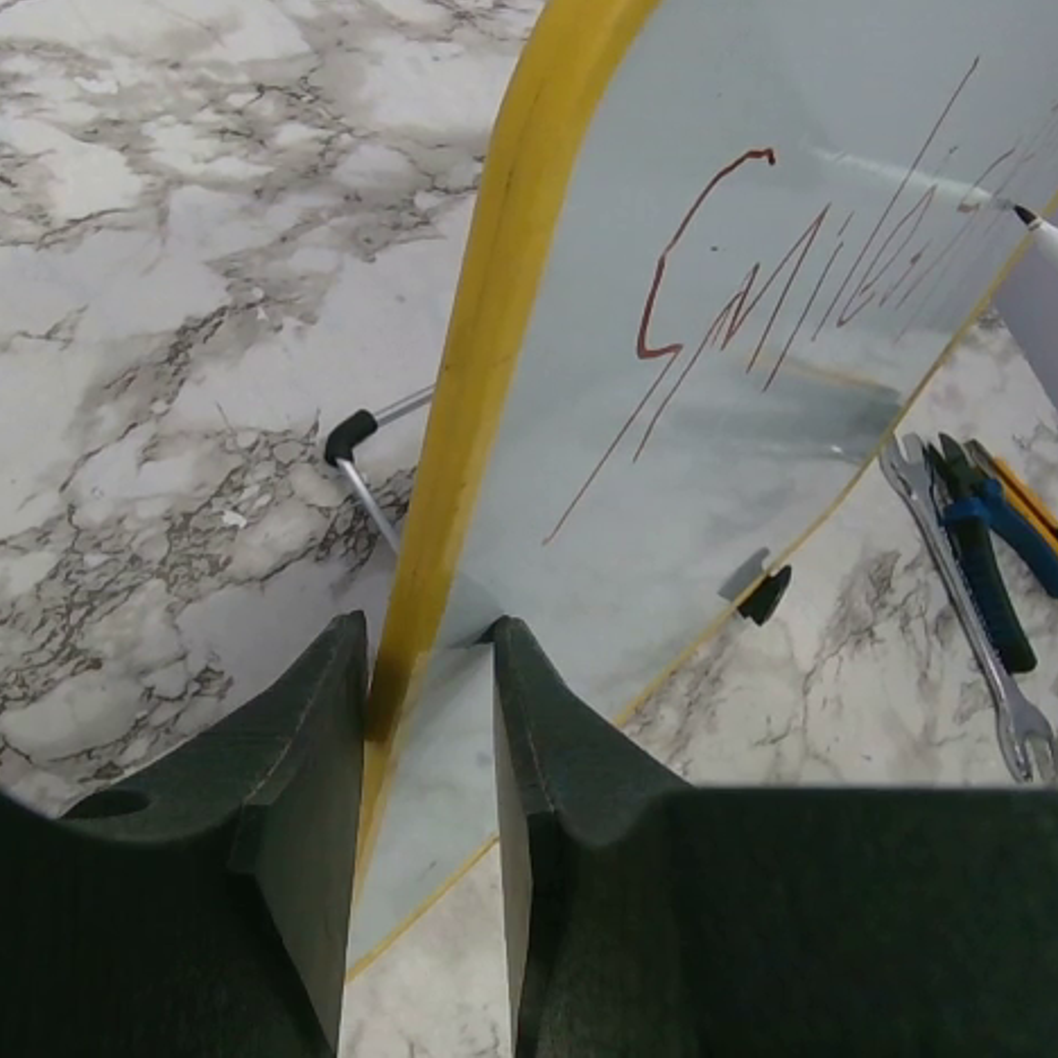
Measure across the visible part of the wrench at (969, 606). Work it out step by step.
True size: about 19.6 cm
Edge pixels: (901, 444), (1030, 748)
Apparent size = sqrt((1030 - 901)^2 + (748 - 444)^2) = 330 px
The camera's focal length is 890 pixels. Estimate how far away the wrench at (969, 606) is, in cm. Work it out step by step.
Distance from the camera = focal length * true size / apparent size = 890 * 19.6 / 330 = 52.9 cm
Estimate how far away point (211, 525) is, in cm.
30.7
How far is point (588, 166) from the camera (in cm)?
7.9
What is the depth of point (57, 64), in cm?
33.2
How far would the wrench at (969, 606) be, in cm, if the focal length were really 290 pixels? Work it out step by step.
Distance from the camera = focal length * true size / apparent size = 290 * 19.6 / 330 = 17.2 cm
